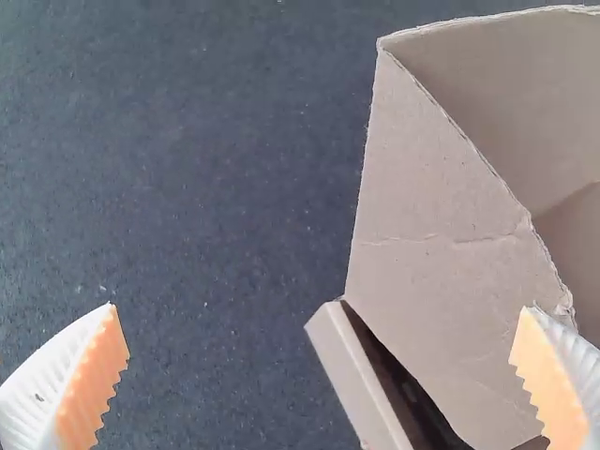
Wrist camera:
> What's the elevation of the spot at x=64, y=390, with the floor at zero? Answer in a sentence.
The spot at x=64, y=390 is 185 millimetres above the floor.
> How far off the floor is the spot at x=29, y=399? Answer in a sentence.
The spot at x=29, y=399 is 188 millimetres above the floor.
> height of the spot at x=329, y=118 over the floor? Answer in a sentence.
Measured up from the floor, the spot at x=329, y=118 is at 0 millimetres.
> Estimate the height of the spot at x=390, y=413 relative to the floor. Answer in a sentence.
The spot at x=390, y=413 is 87 millimetres above the floor.
